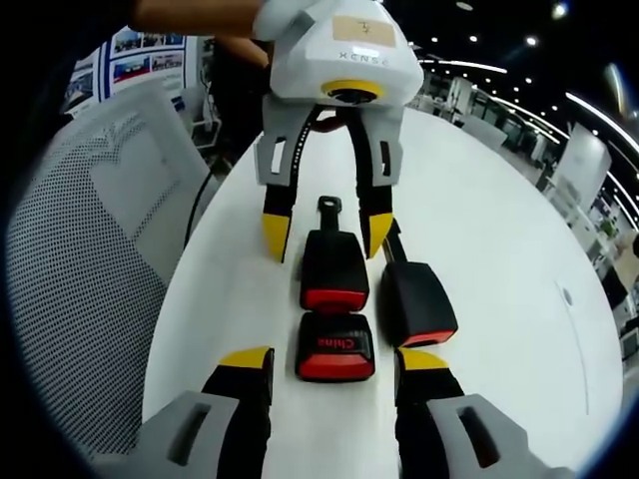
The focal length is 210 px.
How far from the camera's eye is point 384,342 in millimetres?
156

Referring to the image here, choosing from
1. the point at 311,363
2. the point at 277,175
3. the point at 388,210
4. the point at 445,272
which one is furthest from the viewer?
the point at 445,272

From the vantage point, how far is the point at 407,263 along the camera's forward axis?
179 mm

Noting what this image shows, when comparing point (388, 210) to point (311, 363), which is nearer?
point (311, 363)

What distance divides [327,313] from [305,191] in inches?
7.48

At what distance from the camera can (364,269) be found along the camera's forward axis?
0.165m

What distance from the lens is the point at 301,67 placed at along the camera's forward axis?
6.3 centimetres

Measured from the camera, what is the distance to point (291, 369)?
0.443ft

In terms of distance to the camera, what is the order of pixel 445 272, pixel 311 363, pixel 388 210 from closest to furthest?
pixel 311 363, pixel 388 210, pixel 445 272

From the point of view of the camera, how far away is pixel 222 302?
0.534 ft

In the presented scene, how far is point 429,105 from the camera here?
11.866 feet

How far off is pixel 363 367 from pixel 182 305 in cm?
15.8

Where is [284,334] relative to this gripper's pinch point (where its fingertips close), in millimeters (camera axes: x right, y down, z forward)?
(-37, 6, 27)

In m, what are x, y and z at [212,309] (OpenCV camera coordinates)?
(-0.097, 0.053, 0.157)

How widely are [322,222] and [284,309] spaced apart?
10.8cm

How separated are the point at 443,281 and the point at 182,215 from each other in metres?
0.334

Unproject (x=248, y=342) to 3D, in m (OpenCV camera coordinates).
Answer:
(-0.060, 0.073, 0.144)

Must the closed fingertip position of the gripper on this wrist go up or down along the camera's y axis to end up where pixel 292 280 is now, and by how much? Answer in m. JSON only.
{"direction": "up", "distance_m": 0.032}

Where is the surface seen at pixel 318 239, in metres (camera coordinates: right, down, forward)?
(-0.007, -0.007, 0.183)

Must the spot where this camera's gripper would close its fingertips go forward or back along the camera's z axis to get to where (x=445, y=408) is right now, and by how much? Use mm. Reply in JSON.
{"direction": "back", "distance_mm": 77}

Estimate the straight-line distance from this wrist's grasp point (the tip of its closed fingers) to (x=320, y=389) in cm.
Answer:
4.0

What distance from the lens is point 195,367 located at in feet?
0.396

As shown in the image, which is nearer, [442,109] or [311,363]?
[311,363]

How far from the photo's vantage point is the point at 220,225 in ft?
0.735

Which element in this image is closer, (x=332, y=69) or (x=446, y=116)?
(x=332, y=69)

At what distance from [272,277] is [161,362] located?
0.429 feet

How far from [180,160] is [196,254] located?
0.133 m
